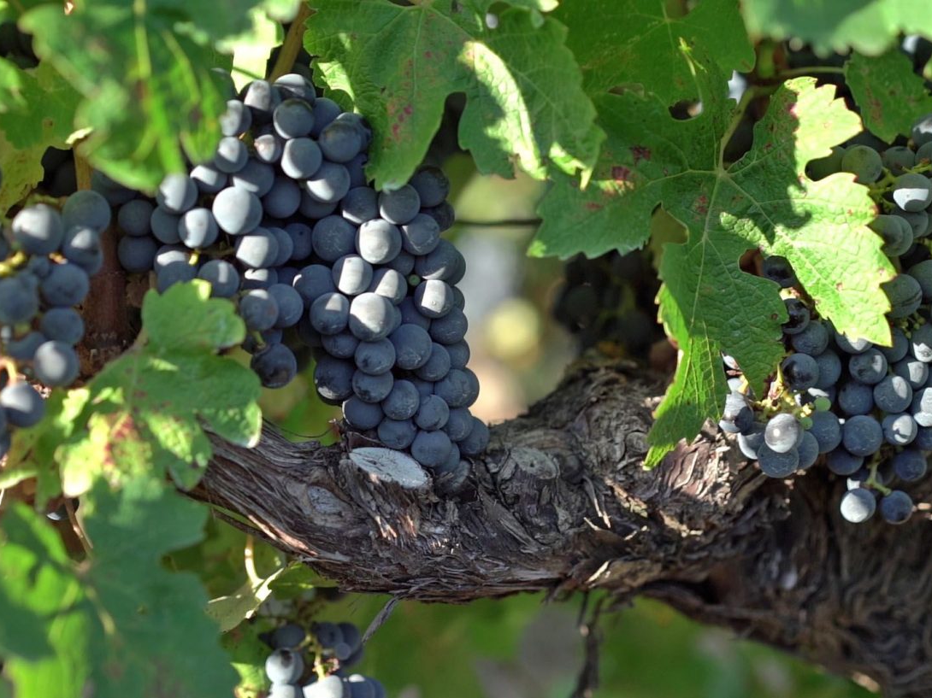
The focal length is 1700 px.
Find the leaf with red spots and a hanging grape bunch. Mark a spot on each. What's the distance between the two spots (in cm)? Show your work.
Leaf with red spots: at (725, 231), depth ≈ 52.9 cm
Hanging grape bunch: at (858, 372), depth ≈ 53.9 cm
Gap across the image ≈ 6.2 cm
Depth gap = 53.9 − 52.9 = 1.0 cm
Straight-line distance = √(gap across the image² + depth gap²) = √(6.2² + 1.0²) = 6.3 cm
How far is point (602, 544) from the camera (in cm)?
58.1
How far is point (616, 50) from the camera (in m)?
0.54
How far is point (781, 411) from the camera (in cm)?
53.3
